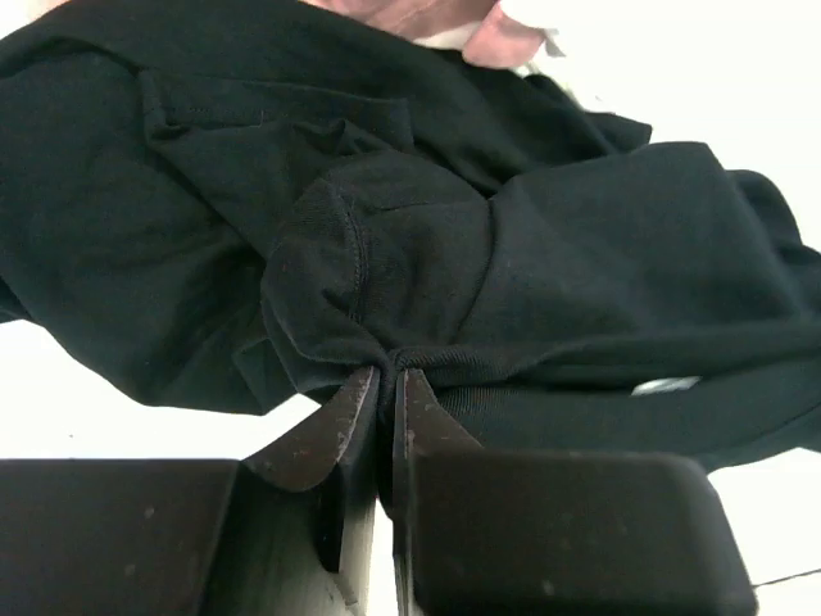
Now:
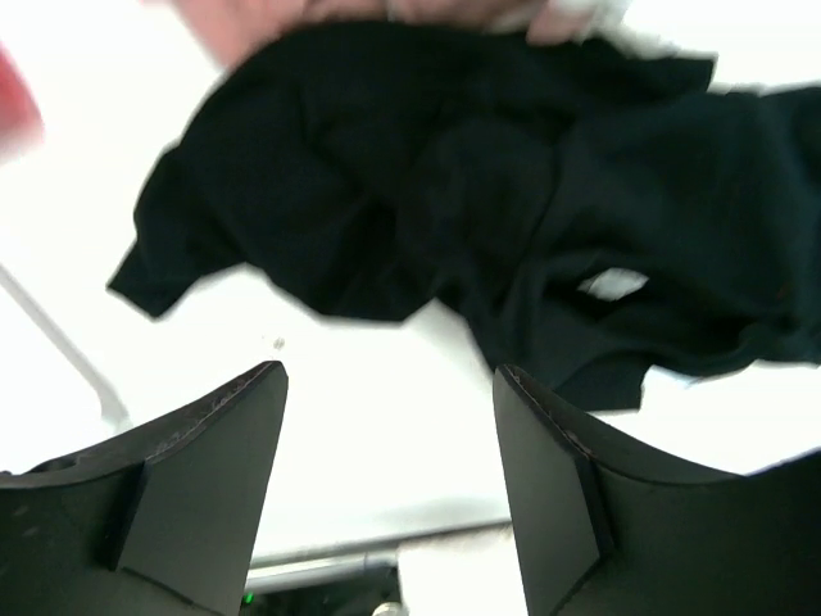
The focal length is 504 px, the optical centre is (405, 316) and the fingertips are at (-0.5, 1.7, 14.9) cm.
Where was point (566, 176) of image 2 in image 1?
[507, 244]
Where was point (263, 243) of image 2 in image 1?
[57, 288]
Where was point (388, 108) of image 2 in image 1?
[269, 117]
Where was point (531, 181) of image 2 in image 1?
[461, 246]
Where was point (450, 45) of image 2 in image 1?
[363, 48]
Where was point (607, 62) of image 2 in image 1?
[551, 104]
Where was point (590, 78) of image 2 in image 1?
[531, 120]
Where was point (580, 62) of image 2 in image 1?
[520, 98]
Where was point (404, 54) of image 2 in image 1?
[300, 48]
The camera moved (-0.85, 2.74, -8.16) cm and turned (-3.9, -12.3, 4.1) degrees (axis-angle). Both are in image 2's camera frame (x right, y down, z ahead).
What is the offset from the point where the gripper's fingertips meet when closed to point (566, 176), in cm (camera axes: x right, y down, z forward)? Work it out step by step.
In image 1: (507, 244)
Lens distortion: small
Without the rotation = (507, 244) rotated by (3.9, 12.3, -4.1) degrees = (621, 190)
Parallax in x = 621 - 566 = 55 px
Pixels from centre = 621 - 405 = 216 px
Depth = (focal length · move right - pixels from centre · move ahead) / parallax = (504 · (-0.85) - 216 · (-8.16)) / 55 = (-428.4 - (-1762.56)) / 55 = 1334.16 / 55 = 24.3 cm
Right of the camera = (x - centre x) · depth / focal length = (566 - 405) · 24.3 / 504 = 7.8 cm
Down from the camera = (y - centre y) · depth / focal length = (176 - 316) · 24.3 / 504 = -6.8 cm
Offset = (right, down, depth) - fingertips = (7.8, -6.8, 24.3) - (-0.5, 1.7, 14.9) = (8.3, -8.5, 9.4) cm
Between the fingers? no
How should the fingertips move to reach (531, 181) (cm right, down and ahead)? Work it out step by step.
In image 1: (461, 246)
Lens distortion: small
Without the rotation = (461, 246) rotated by (3.9, 12.3, -4.1) degrees = (570, 198)
Parallax in x = 570 - 531 = 39 px
Pixels from centre = 570 - 405 = 165 px
Depth = (focal length · move right - pixels from centre · move ahead) / parallax = (504 · (-0.85) - 165 · (-8.16)) / 39 = (-428.4 - (-1346.4)) / 39 = 918 / 39 = 23.5 cm
Right of the camera = (x - centre x) · depth / focal length = (531 - 405) · 23.5 / 504 = 5.9 cm
Down from the camera = (y - centre y) · depth / focal length = (181 - 316) · 23.5 / 504 = -6.3 cm
Offset = (right, down, depth) - fingertips = (5.9, -6.3, 23.5) - (-0.5, 1.7, 14.9) = (6.4, -8.0, 8.6) cm
Between the fingers? no
